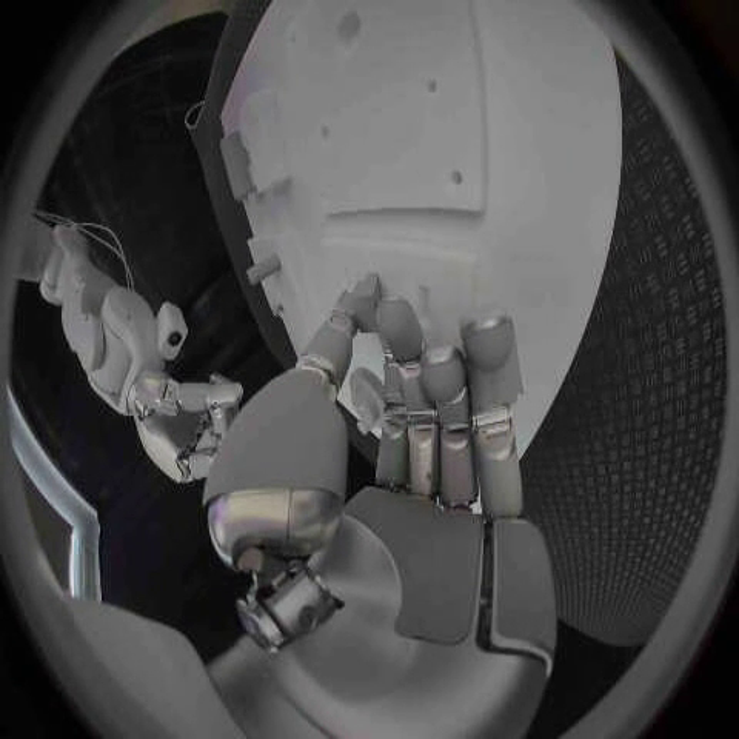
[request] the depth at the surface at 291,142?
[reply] ~11.5 cm.
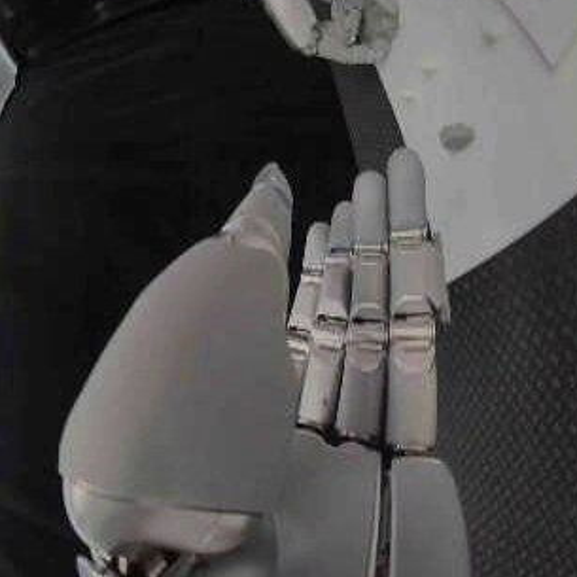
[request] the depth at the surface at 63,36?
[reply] ~91.4 cm.
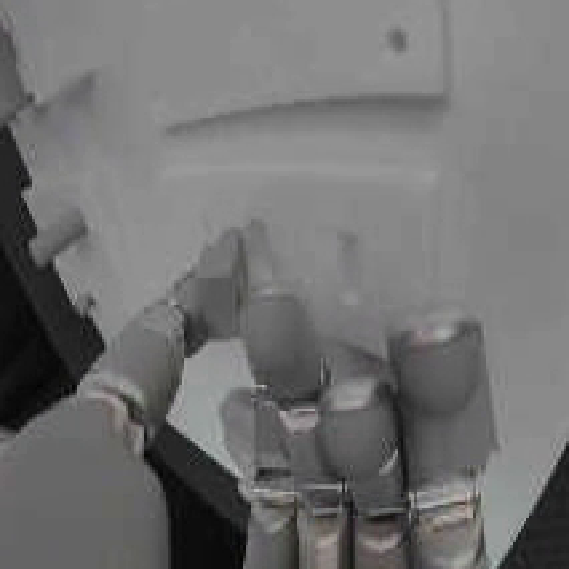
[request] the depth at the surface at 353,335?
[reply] ~12.3 cm.
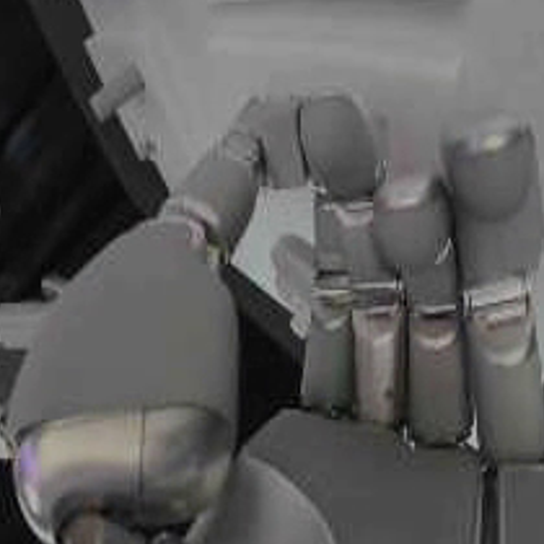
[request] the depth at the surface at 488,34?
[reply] ~7.0 cm.
